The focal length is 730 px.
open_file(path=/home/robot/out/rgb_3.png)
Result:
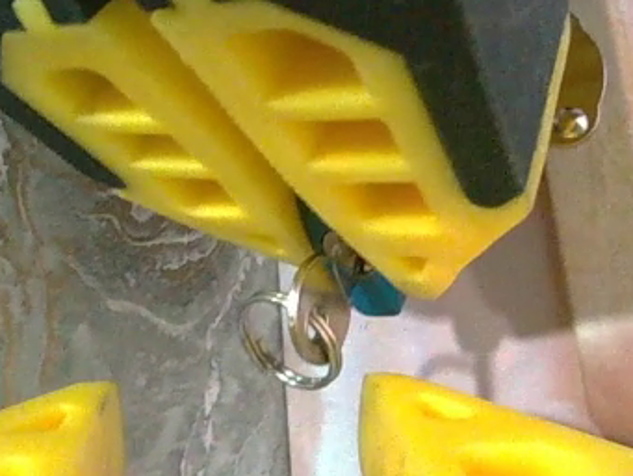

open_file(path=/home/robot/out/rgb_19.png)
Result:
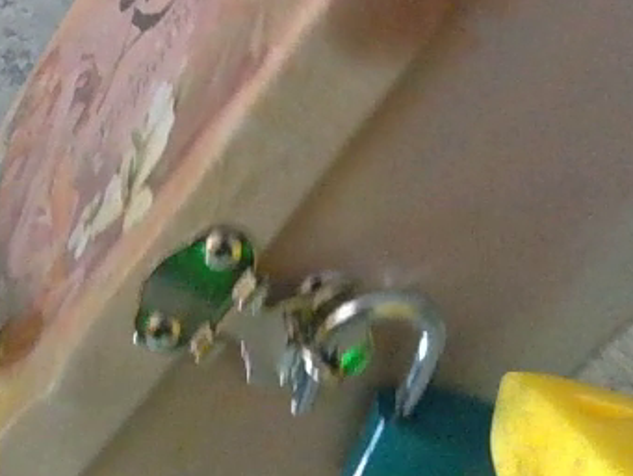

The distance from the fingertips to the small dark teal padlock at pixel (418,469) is 4.5 cm.
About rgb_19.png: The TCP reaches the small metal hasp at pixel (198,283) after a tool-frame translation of 0.6 cm left, 1.1 cm up and 1.3 cm forward.
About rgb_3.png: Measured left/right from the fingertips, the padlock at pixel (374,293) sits 1.9 cm right.
